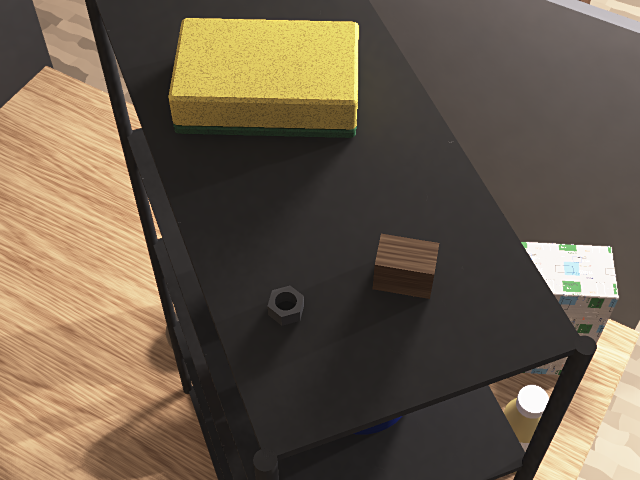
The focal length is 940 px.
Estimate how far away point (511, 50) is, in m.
1.280
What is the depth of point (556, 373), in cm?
108.3
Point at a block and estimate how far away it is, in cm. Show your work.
Location: (405, 266)
Endpoints: (375, 261), (434, 271)
Apparent size = √((434 − 375)² + (271 − 261)²) = 60 px
Actual size ≈ 2.9 cm
Depth = focal length × actual size / apparent size = 940 × 2.9 / 60 = 45.4 cm
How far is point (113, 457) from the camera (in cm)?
102.6
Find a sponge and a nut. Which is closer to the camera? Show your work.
Sponge: at (265, 78), depth ≈ 51.5 cm
Nut: at (282, 297), depth ≈ 46.1 cm
Depths: 46.1 < 51.5
Answer: nut
